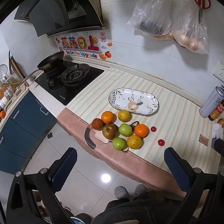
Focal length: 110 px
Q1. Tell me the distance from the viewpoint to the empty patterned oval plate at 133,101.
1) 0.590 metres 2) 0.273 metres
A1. 1

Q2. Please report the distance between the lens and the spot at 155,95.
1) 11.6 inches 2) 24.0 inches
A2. 2

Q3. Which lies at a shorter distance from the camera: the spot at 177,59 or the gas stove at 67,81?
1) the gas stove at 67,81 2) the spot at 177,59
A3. 2

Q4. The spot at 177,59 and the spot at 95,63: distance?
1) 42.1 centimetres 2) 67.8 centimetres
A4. 2

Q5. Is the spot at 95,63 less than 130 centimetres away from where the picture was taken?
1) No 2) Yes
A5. 2

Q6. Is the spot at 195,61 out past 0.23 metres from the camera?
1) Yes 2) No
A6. 1

